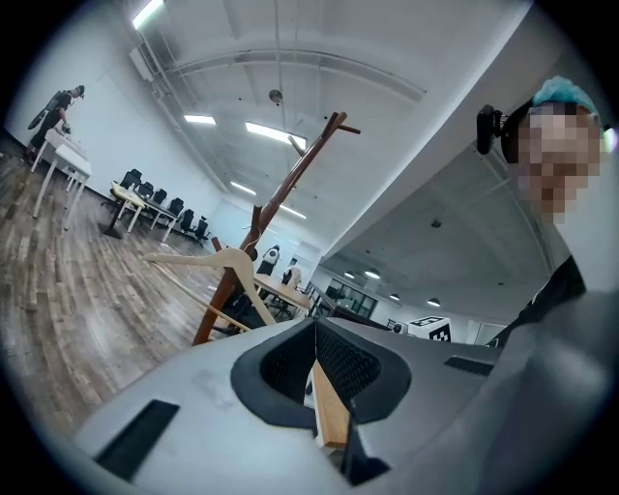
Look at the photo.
Of pixel 238,194 and pixel 397,181, the one with the larger depth is pixel 238,194.
Measured in 3D, the distance from pixel 193,313 to pixel 185,206 is 17.3 feet.
Seen from the camera, pixel 185,206 lies further off than pixel 193,313 by about 10.3 feet.
The picture puts pixel 396,204 at a depth of 4.4 feet.
The camera is separated from pixel 221,129 by 9.9 feet.
Pixel 308,130 appears at a camera distance of 7.9 feet.
A string stretched from pixel 308,130 to pixel 396,204 would measure 7.6 feet.
